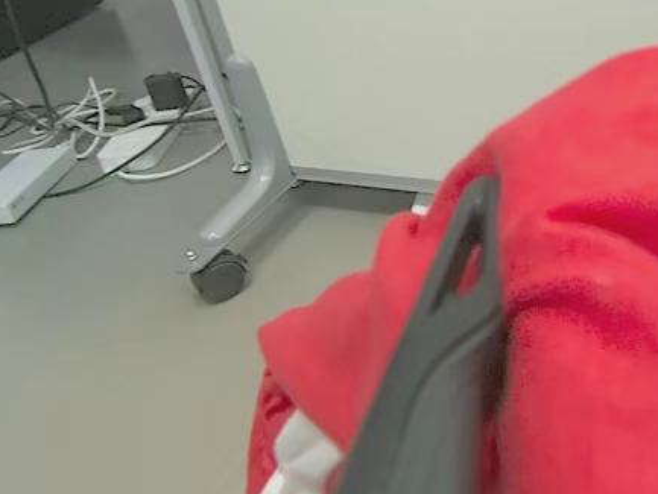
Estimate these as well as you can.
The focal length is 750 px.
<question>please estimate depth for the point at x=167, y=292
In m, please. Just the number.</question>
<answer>1.044</answer>
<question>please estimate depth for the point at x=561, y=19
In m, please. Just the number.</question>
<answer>0.696</answer>
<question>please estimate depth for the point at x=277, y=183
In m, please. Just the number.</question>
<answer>1.042</answer>
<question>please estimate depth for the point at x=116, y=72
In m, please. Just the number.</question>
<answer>1.837</answer>
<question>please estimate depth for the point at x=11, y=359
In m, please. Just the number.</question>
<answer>1.026</answer>
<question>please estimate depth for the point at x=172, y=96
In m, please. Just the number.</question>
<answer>1.471</answer>
